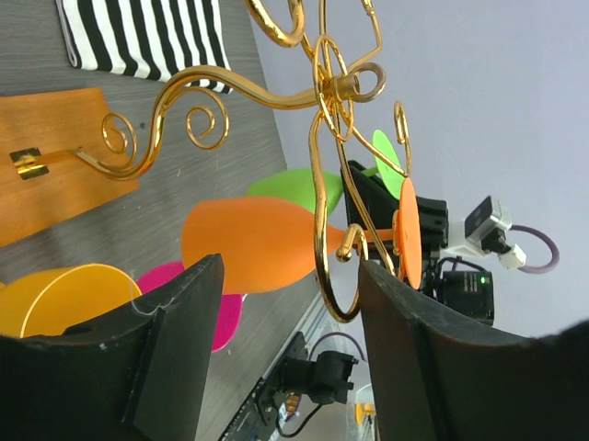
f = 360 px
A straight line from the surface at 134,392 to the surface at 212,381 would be 53.0 cm long.
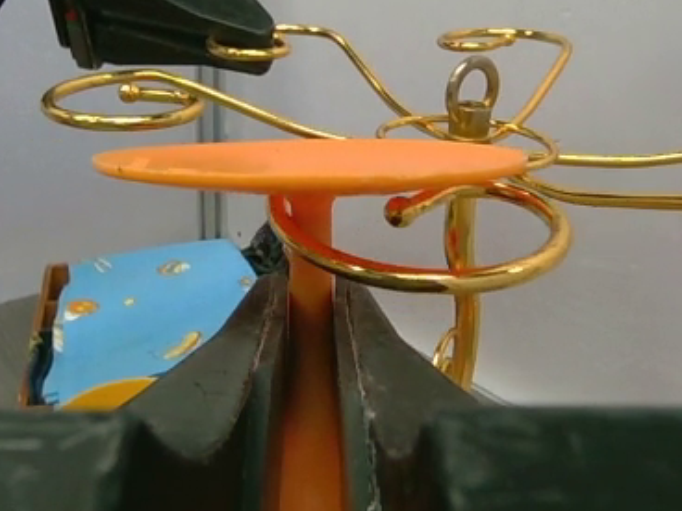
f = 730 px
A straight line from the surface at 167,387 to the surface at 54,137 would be 79.5 cm long.
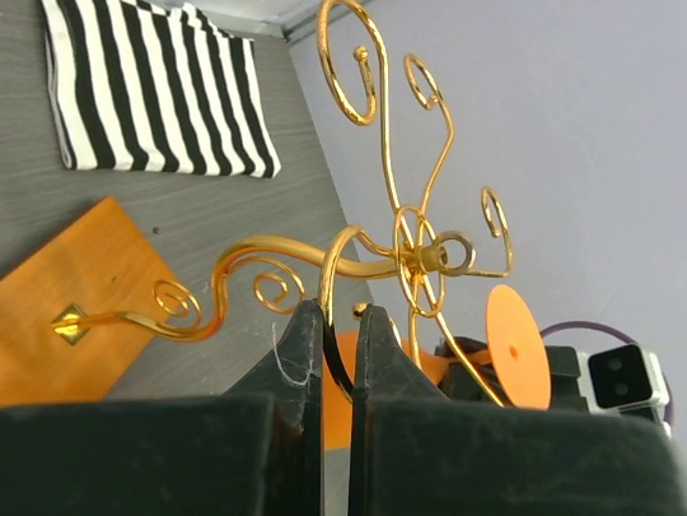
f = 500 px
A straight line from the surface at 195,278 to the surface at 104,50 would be 24.4 cm long.
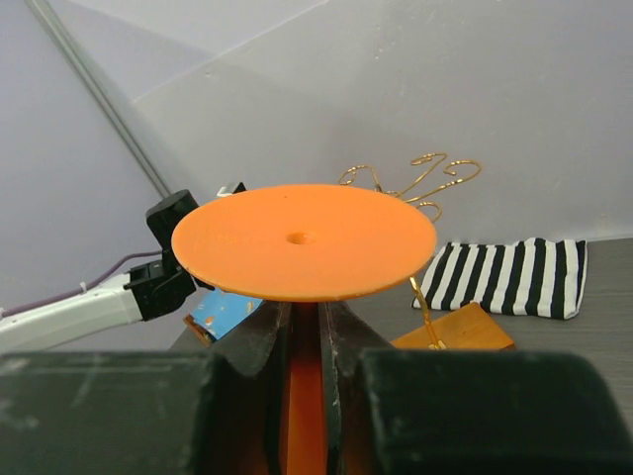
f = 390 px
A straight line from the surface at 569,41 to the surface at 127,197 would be 105.7 cm long.
